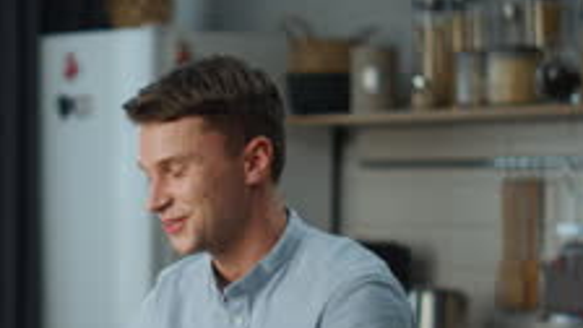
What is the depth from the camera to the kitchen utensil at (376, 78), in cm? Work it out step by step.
Edge pixels: (374, 42), (374, 112)
Actual size across the line of sight ≈ 19.4 cm
Size in the image = 112 − 42 = 70 px
Focal length ≈ 1730 px
Depth = focal length × actual size ÷ size in the image = 1730 × 19.4 ÷ 70 = 479.5 cm
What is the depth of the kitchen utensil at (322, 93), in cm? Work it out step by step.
Edge pixels: (287, 94), (351, 93)
Actual size across the line of sight ≈ 18.3 cm
Size in the image = √((351 − 287)² + (94 − 93)²) = 64 px
Depth = focal length × actual size ÷ size in the image = 1730 × 18.3 ÷ 64 = 494.7 cm
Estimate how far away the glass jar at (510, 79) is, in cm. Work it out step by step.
Edge pixels: (513, 45), (513, 105)
Actual size across the line of sight ≈ 15.3 cm
Size in the image = 105 − 45 = 60 px
Depth = focal length × actual size ÷ size in the image = 1730 × 15.3 ÷ 60 = 441.1 cm
